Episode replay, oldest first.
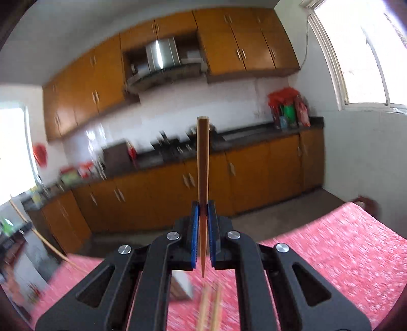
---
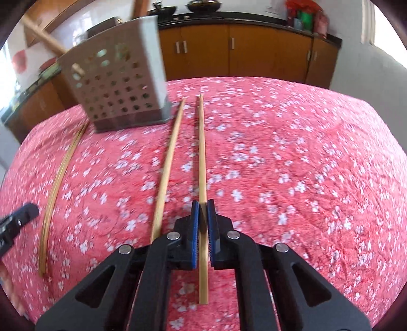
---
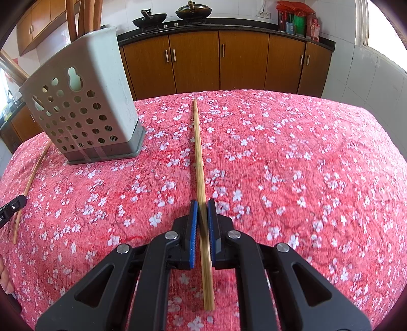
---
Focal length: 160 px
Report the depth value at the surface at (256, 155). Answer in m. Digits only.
0.16
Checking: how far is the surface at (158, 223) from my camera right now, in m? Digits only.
0.11
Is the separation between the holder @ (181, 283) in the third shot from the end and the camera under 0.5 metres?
Yes.
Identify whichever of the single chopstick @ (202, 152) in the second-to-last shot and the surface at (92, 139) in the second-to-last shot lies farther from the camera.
surface at (92, 139) in the second-to-last shot
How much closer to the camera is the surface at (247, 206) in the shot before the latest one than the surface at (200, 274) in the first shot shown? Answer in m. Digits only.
0.22
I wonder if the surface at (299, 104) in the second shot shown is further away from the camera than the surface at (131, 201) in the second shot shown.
Yes.
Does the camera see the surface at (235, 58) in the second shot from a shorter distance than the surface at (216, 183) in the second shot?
No.
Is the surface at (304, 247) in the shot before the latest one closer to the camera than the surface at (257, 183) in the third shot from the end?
Yes.
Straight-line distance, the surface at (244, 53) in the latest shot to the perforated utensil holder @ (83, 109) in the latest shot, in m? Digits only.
1.24
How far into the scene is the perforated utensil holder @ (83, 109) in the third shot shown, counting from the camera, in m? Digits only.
0.11
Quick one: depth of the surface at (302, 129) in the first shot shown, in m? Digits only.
1.30
